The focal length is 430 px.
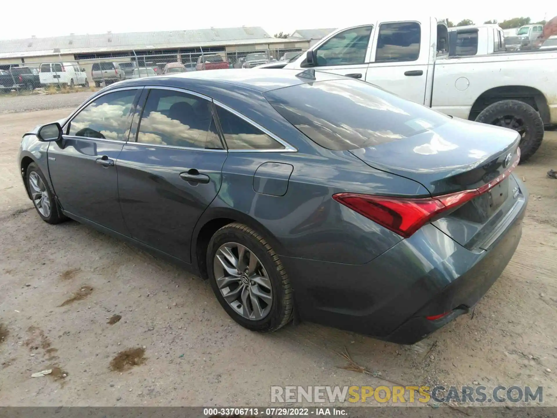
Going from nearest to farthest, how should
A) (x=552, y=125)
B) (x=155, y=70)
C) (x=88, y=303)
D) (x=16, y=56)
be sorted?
(x=88, y=303) < (x=552, y=125) < (x=155, y=70) < (x=16, y=56)

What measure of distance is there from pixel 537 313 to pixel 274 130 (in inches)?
83.2

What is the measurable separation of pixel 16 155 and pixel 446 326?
8950 millimetres

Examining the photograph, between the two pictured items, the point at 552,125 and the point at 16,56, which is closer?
the point at 552,125

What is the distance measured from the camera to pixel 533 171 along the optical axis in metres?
5.80

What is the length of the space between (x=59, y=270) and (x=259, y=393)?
8.05 feet

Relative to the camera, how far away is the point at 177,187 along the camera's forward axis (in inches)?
116

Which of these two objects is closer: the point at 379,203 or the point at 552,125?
the point at 379,203

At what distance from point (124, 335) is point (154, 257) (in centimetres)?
81

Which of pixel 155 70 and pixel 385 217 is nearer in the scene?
pixel 385 217

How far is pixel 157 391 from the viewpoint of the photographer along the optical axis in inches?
95.7

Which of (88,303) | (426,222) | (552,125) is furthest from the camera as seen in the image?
(552,125)

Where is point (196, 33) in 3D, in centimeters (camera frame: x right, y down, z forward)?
(-987, -2119, 5166)

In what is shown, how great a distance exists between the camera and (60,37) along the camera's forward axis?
170 ft

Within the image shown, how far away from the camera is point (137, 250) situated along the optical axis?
13.7 feet

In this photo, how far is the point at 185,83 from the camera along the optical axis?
3154mm

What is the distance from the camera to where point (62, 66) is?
988 inches

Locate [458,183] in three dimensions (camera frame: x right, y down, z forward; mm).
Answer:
(895, -128, 2125)

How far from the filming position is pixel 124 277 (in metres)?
3.70

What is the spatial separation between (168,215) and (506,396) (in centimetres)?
236

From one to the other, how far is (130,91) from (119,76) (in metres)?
22.7

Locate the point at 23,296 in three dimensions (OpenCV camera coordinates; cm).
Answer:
(-207, 71, 347)

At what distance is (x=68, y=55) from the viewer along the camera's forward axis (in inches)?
1766
